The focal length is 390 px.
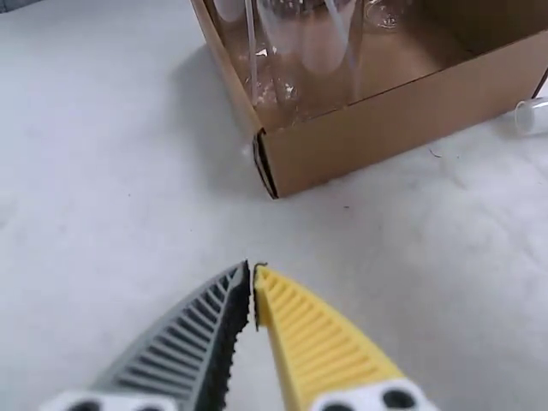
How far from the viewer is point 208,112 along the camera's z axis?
25.6 centimetres

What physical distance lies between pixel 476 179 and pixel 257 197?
11.4 cm

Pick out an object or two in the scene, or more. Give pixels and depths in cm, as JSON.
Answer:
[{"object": "box", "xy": [384, 128], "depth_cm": 19.0}]

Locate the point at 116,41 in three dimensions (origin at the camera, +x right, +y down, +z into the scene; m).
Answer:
(-0.130, -0.135, 0.318)

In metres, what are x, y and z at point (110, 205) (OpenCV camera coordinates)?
(-0.097, -0.001, 0.226)

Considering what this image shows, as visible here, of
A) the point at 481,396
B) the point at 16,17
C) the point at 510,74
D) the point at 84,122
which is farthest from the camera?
the point at 16,17

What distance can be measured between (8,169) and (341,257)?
0.739 feet

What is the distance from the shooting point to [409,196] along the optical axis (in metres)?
0.20

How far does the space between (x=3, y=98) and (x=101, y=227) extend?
0.560 ft

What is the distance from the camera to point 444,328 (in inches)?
6.43

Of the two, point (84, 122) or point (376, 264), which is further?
point (84, 122)

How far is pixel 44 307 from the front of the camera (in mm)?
196

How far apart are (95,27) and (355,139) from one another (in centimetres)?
27.3

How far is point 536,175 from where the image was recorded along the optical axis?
0.20 meters

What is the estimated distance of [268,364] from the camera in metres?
0.17

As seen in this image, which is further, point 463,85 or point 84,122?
point 84,122

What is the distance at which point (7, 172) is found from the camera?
25.5 centimetres

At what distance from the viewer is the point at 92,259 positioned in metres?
0.21
